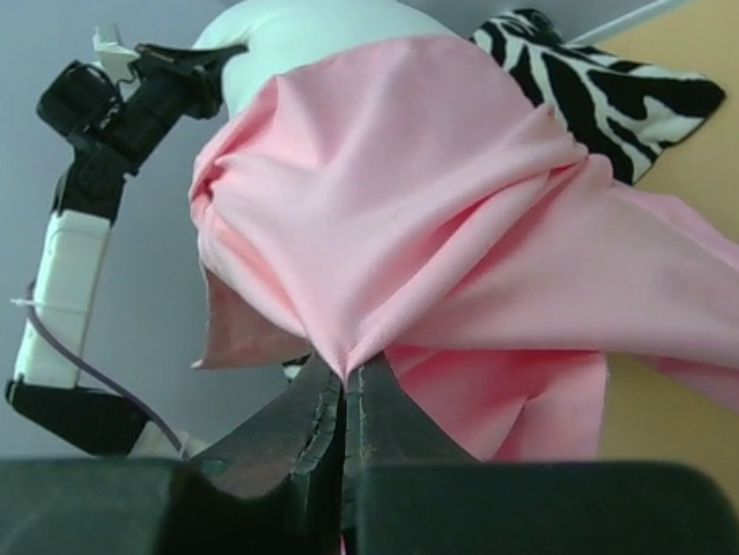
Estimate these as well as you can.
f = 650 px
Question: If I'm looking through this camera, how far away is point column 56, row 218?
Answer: 25.6 inches

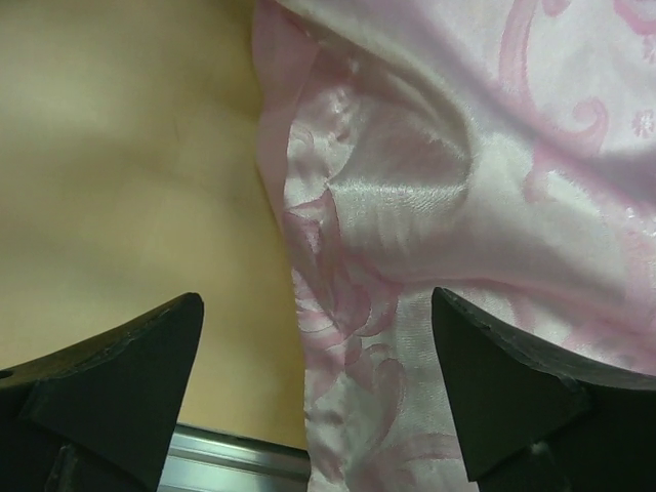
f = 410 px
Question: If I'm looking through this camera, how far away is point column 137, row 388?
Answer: 4.0 inches

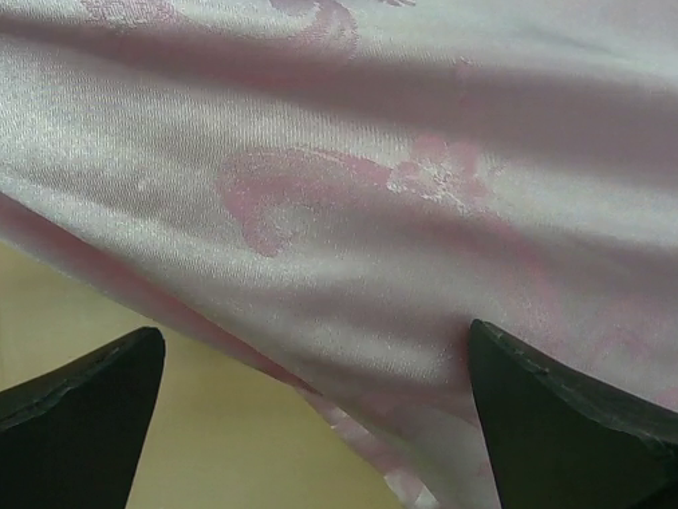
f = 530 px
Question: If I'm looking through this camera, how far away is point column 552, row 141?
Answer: 5.7 inches

